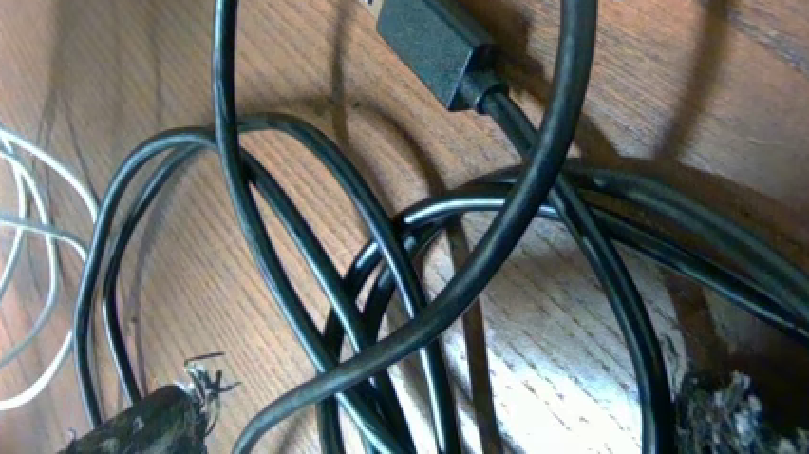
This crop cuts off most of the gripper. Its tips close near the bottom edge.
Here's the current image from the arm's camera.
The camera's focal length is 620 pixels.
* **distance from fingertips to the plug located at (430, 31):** 7 cm
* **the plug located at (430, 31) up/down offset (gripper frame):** 6 cm up
